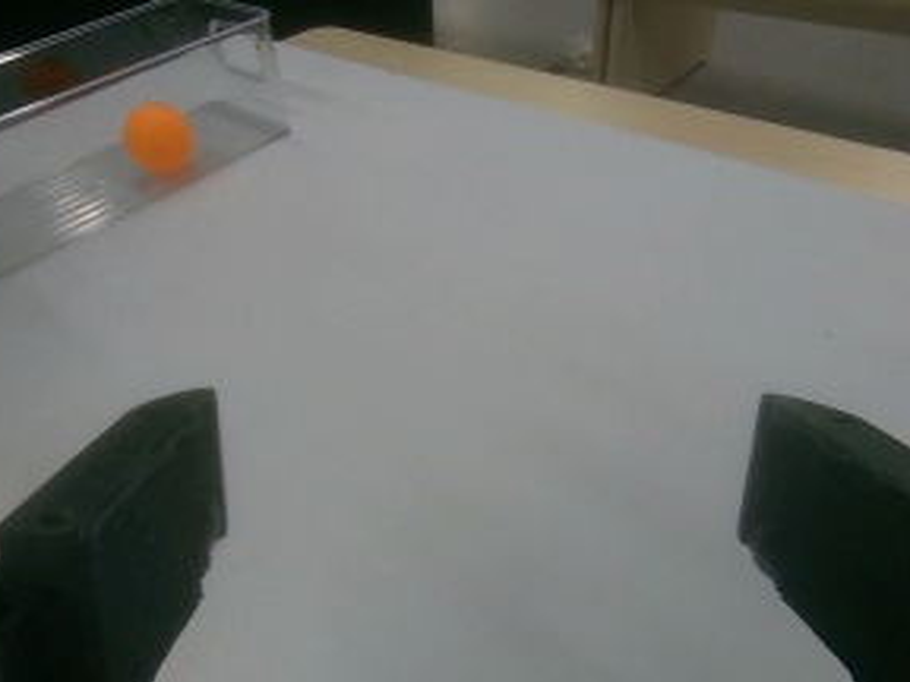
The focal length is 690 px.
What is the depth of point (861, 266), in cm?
30.4
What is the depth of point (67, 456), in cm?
26.8
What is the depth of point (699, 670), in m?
0.188
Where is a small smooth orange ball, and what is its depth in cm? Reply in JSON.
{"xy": [156, 131], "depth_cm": 38.8}
